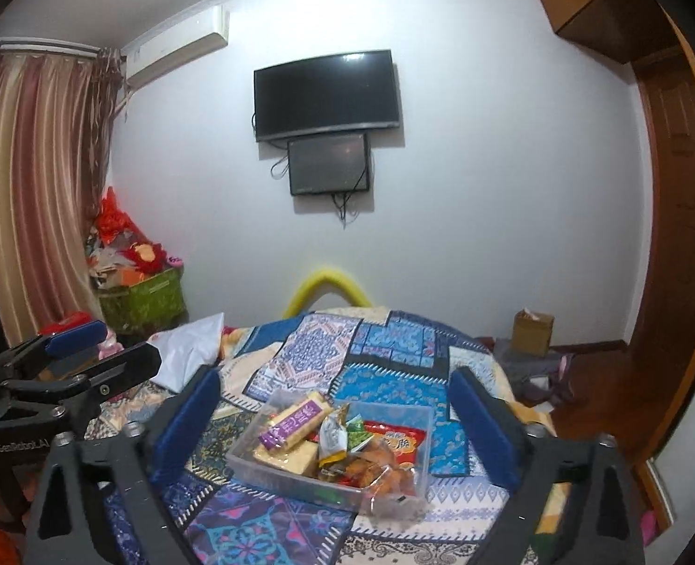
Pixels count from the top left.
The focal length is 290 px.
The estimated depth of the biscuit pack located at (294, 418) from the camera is 1.1 feet.
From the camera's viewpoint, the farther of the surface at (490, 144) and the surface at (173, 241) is the surface at (173, 241).
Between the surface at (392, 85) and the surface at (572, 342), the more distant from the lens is the surface at (572, 342).
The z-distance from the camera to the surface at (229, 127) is 4.5 feet.
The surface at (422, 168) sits 4.3 feet from the camera.
